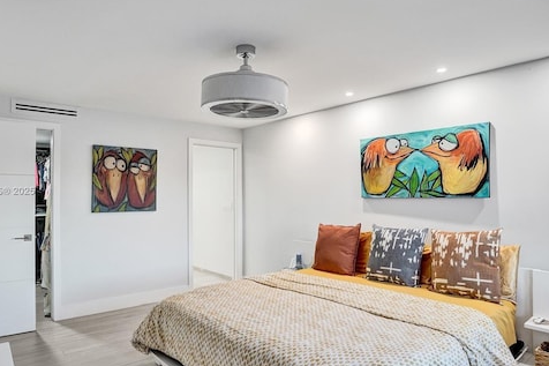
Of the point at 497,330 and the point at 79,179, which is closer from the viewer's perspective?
the point at 497,330

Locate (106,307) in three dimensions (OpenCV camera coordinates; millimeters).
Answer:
(-1982, 1469, 4386)

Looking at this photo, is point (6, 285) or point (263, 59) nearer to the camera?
point (263, 59)

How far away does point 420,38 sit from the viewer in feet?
8.56

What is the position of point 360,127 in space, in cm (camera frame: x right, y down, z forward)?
(92, -60, 420)

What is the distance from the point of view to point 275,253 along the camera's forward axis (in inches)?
202

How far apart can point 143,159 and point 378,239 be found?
2966 mm

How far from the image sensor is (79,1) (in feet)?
6.63

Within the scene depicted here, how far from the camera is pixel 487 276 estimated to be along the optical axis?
284 centimetres

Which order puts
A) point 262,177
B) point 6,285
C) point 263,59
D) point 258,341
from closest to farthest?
point 258,341 → point 263,59 → point 6,285 → point 262,177

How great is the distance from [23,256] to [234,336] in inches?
109

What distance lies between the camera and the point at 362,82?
356cm

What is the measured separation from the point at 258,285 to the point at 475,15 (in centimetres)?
243

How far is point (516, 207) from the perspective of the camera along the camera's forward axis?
122 inches

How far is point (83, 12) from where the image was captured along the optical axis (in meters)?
2.13

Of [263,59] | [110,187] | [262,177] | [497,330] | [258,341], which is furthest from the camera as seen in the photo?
[262,177]

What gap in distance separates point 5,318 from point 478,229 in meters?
4.45

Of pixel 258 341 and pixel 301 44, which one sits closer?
pixel 258 341

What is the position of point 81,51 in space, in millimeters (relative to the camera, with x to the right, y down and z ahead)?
(-1387, -942, 2699)

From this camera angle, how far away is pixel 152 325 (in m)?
2.89

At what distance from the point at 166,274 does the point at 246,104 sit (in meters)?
3.12

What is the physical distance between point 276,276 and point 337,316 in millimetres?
1199

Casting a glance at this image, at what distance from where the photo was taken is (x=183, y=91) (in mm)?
3751
